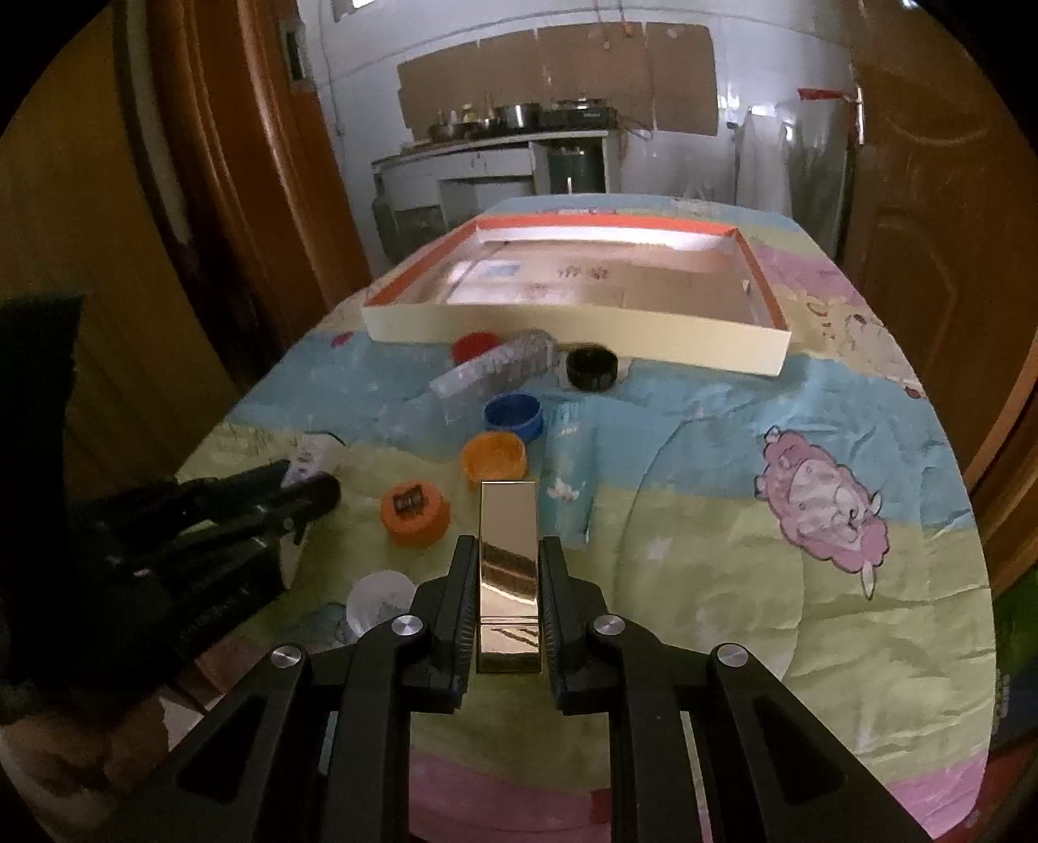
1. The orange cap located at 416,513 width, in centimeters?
roughly 2.9 cm
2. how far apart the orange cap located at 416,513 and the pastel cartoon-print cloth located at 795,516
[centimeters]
Around 16.9 cm.
